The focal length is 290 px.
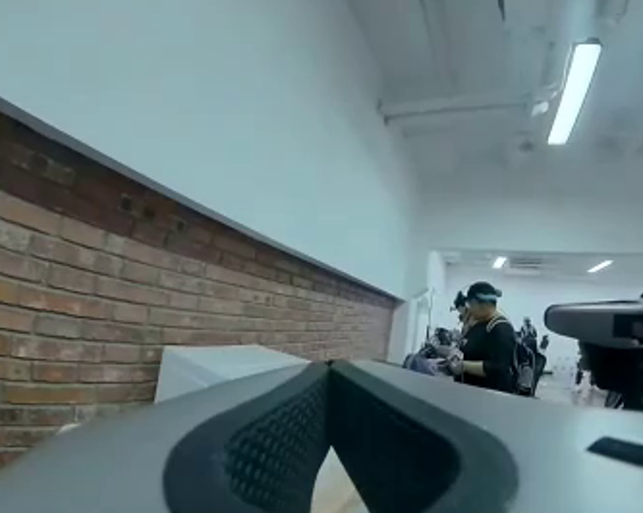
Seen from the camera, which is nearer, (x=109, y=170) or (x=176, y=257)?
(x=109, y=170)

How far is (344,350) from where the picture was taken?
2.224 m

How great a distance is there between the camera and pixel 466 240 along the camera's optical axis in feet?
11.029

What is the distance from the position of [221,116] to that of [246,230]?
401 mm

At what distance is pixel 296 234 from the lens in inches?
49.35

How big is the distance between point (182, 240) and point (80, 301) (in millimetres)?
365

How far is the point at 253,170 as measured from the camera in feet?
3.203

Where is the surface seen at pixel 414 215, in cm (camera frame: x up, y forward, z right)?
(52.5, 363.0, 119.6)

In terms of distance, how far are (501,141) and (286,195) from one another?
3.145 m

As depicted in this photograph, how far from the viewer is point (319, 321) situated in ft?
5.919

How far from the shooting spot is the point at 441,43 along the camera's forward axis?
1.884m

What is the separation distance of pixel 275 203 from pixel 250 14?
73.2 cm

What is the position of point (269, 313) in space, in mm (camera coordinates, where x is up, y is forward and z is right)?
(-269, 1355, -243)

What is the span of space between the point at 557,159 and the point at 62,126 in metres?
4.422

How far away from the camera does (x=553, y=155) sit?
2994 mm

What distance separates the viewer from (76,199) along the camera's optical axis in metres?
0.593

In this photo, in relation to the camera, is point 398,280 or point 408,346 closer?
point 398,280

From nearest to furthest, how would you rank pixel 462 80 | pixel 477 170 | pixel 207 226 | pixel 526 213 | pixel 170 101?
1. pixel 170 101
2. pixel 207 226
3. pixel 462 80
4. pixel 526 213
5. pixel 477 170

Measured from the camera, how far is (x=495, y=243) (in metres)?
3.182

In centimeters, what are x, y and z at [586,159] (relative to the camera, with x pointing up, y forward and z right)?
(113.8, 277.2, 331.8)

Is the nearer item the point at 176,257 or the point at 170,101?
the point at 170,101

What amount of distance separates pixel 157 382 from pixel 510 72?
3323 mm

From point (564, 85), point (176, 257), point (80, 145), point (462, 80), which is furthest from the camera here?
point (462, 80)
